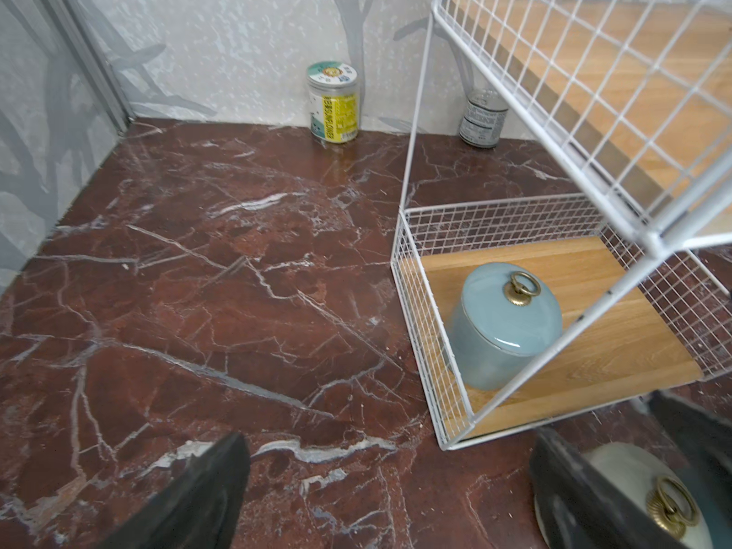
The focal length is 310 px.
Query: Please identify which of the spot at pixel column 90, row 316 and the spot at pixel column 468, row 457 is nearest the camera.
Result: Looks like the spot at pixel column 468, row 457.
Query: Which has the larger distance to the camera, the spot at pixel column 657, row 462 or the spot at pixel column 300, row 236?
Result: The spot at pixel column 300, row 236.
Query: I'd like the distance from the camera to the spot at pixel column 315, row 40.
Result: It's roughly 48.0 centimeters from the lens.
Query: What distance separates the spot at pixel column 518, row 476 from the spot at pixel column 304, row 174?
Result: Approximately 43.1 centimeters.
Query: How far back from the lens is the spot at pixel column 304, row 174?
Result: 46.8 centimeters.
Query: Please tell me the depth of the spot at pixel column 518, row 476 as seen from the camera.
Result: The spot at pixel column 518, row 476 sits about 25.5 centimeters away.
